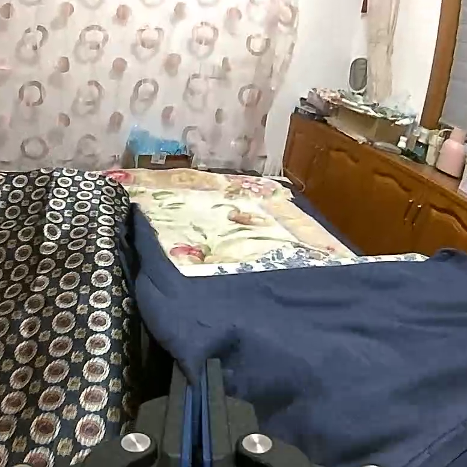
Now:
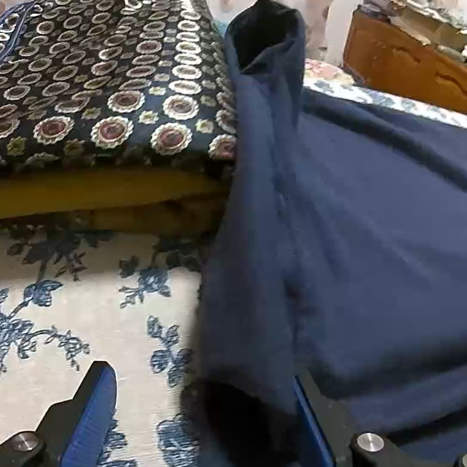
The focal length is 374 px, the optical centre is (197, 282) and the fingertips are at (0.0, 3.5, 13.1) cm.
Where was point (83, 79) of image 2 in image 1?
[9, 367]
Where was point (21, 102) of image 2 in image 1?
out of view
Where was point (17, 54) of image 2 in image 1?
out of view
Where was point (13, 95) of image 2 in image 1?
out of view
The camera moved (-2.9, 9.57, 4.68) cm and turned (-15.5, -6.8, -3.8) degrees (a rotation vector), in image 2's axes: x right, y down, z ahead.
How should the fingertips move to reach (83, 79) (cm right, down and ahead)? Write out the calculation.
In image 1: (9, 367)
Lens distortion: too large to triangulate
Depth by eye: about 17.1 cm
Right of the camera: about -6.0 cm
Down from the camera: about -10.8 cm
Offset = (right, down, depth) - fingertips = (-6.0, -10.8, 17.1) - (0.0, 3.5, 13.1) = (-6.0, -14.3, 4.0) cm
Would closing now pinch that exact spot? no
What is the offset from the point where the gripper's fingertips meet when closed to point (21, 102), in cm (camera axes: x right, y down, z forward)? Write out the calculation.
In image 1: out of view, so can't triangulate
Depth by eye: about 16.0 cm
Right of the camera: about -9.0 cm
Down from the camera: about -9.2 cm
Offset = (right, down, depth) - fingertips = (-9.0, -9.2, 16.0) - (0.0, 3.5, 13.1) = (-9.0, -12.7, 2.9) cm
Would closing now pinch that exact spot? no
